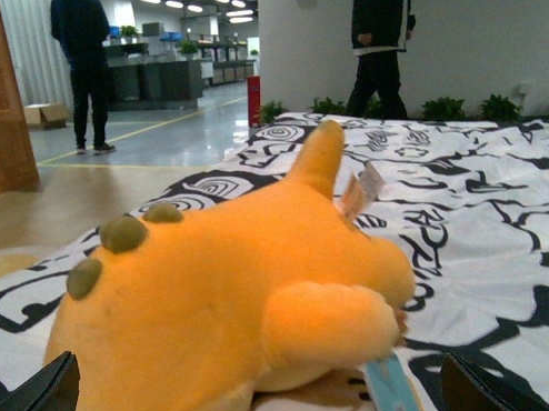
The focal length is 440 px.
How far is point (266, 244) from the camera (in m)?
0.206
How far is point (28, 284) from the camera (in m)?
0.369
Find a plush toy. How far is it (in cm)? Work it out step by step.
Position in the image: (203, 309)
Opposite edges: (158, 205), (253, 394)
Span in the image = sqrt((253 - 158)**2 + (394 - 205)**2) = 212 px
Real span ~ 9.6 cm
Depth = focal length * real span / span in the image = 440 * 9.6 / 212 = 19.9 cm
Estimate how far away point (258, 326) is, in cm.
19.2
